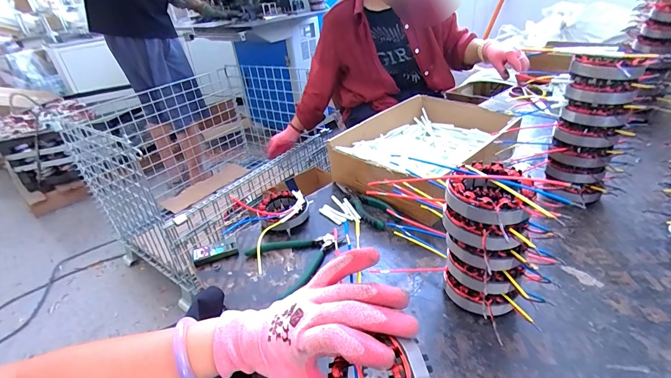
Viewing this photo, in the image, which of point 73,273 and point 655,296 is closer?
point 655,296

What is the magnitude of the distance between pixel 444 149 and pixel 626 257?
359mm

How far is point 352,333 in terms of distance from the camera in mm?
242

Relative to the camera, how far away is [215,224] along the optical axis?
1.092 m

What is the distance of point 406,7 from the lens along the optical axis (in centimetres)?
105.3

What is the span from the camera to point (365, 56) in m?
1.118

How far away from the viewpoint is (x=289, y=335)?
271 millimetres

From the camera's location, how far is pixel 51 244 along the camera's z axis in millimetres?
1601

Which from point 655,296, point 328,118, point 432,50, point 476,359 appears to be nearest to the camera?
point 476,359

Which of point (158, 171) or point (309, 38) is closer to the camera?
point (158, 171)

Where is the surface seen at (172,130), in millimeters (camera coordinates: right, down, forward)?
(-743, -265, 1568)

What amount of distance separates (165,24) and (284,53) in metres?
0.567

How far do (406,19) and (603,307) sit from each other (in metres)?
0.944

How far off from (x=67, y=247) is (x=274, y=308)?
5.525 ft

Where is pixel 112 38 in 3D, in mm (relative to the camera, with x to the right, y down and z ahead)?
(-962, -648, 1487)

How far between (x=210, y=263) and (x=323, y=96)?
849 mm

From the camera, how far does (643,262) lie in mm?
460

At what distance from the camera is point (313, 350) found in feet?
0.827

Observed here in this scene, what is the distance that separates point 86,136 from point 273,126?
77.0cm

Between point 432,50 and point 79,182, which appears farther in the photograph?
point 79,182

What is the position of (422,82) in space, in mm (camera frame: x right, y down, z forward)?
(292, -355, 1154)

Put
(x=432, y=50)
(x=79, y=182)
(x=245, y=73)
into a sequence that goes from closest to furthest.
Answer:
1. (x=432, y=50)
2. (x=245, y=73)
3. (x=79, y=182)

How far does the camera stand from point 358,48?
3.664ft
